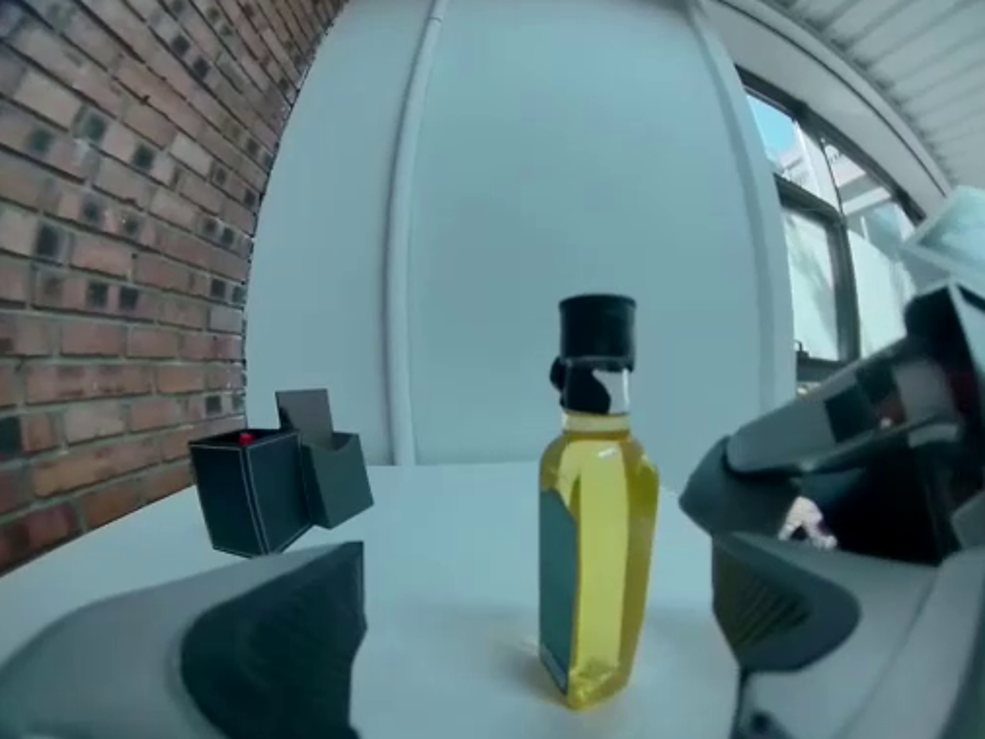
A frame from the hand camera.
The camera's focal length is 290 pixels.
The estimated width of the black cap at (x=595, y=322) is 1.1 in.
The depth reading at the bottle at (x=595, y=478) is 4.2 in.
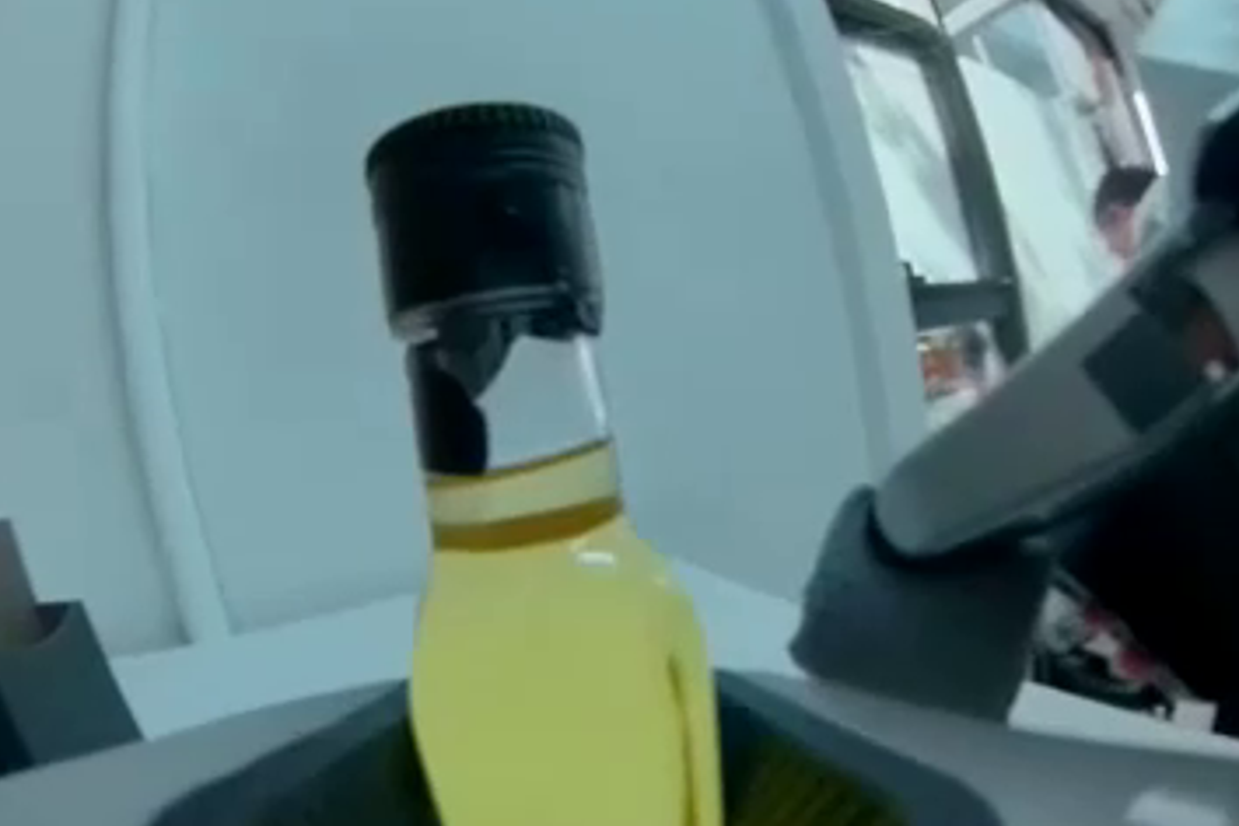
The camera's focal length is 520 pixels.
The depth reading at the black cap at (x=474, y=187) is 2.7 in.
